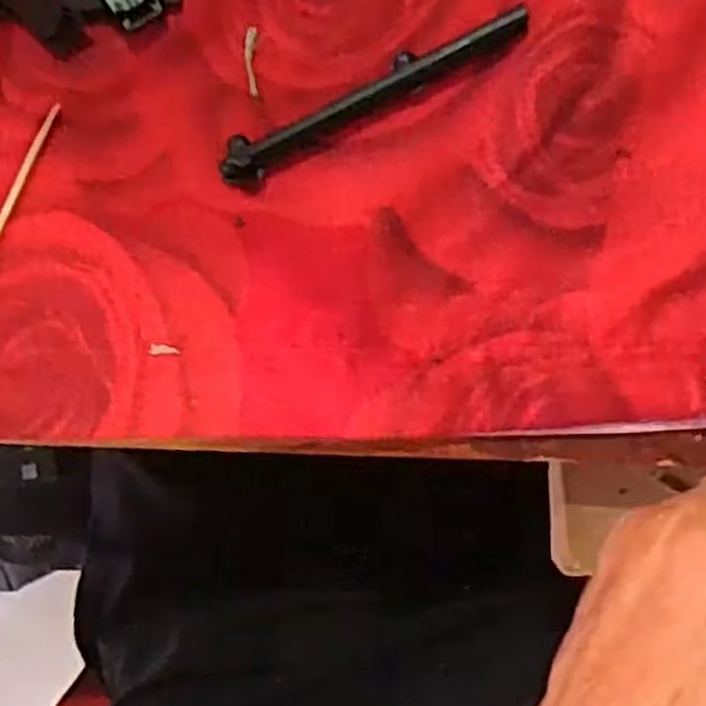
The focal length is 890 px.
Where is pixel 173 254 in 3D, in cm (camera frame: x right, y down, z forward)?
(-4.4, -2.4, 21.7)

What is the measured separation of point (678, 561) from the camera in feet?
0.494

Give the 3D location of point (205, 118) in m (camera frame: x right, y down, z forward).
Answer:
(-0.036, -0.057, 0.216)

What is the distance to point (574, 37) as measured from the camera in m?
0.210

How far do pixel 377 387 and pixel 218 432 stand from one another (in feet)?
0.132

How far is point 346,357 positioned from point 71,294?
0.069 m

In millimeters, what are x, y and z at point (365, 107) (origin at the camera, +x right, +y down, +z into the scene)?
(3, -60, 217)

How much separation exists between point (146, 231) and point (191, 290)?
1.8 cm

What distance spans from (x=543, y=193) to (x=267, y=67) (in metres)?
0.073

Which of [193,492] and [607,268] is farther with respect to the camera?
[193,492]

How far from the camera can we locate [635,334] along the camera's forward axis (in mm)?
212

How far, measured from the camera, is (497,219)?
21.5 centimetres

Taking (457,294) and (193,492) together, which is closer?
(457,294)

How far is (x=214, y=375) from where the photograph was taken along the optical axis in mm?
218

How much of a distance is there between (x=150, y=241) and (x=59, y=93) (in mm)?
42

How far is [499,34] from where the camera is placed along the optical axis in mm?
213

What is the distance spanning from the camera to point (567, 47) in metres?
0.210

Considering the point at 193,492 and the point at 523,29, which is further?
the point at 193,492

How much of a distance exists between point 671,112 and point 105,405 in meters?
0.154

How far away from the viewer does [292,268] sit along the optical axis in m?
0.216

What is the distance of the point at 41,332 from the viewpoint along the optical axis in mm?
218
